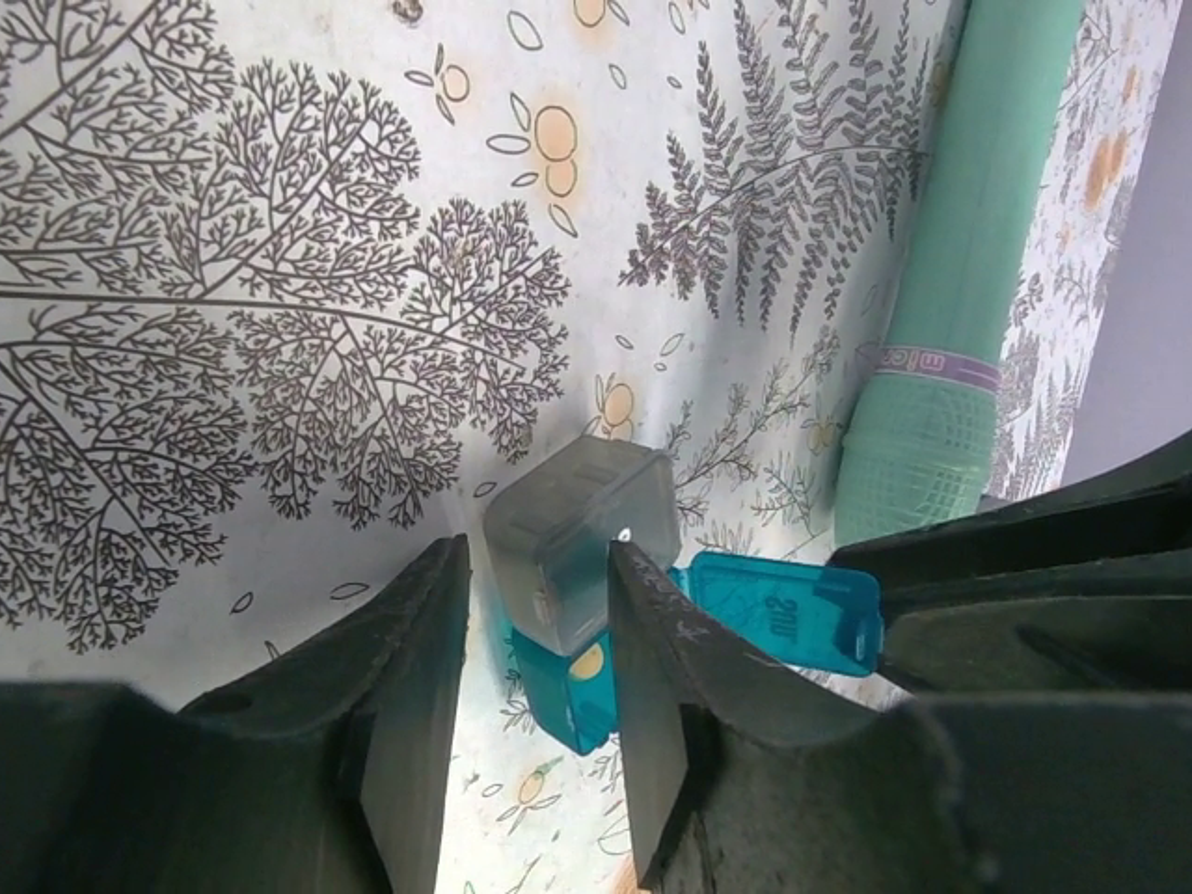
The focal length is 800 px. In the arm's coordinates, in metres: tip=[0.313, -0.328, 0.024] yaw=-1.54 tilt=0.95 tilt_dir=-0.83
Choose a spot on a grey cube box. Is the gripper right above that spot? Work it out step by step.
Grey cube box: at (582, 531)
Where the gripper would land: (533, 556)
Error right in the image ≈ 0.002 m
Error up in the image ≈ 0.006 m
Image right, in the arm's axes = (cos(yaw), sin(yaw)) = (cos(-1.54), sin(-1.54)) = (0.031, -1.000)
Image up, in the arm's axes = (-sin(yaw), cos(yaw)) = (1.000, 0.031)
Move = error right × image right + error up × image up = 0.002 × (0.031, -1.000) + 0.006 × (1.000, 0.031) = (0.006, -0.002) m
Target = tip + move = (0.313, -0.328) + (0.006, -0.002) = (0.319, -0.330) m
Distance to move = √(0.006² + (-0.002)²) = 0.006 m
Lined up (within 0.02 m)? 0.006 < 0.02, so yes
